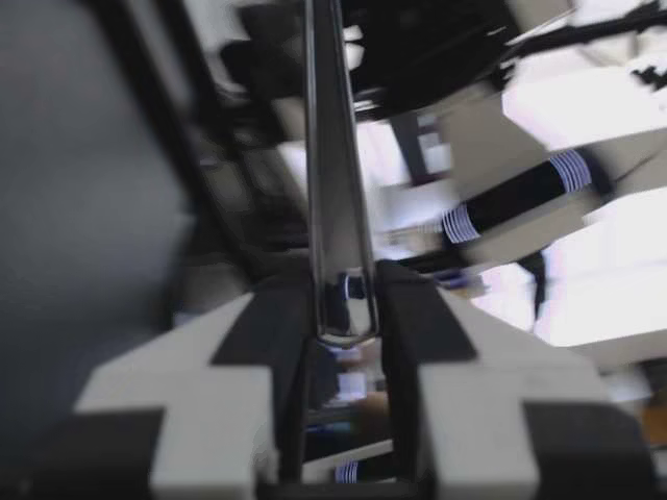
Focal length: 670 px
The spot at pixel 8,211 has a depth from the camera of 43 centimetres.
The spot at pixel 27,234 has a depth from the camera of 44 centimetres.
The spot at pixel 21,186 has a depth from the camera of 45 centimetres.
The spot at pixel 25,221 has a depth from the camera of 44 centimetres.
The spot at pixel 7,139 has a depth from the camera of 44 centimetres.
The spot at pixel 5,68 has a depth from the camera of 45 centimetres.
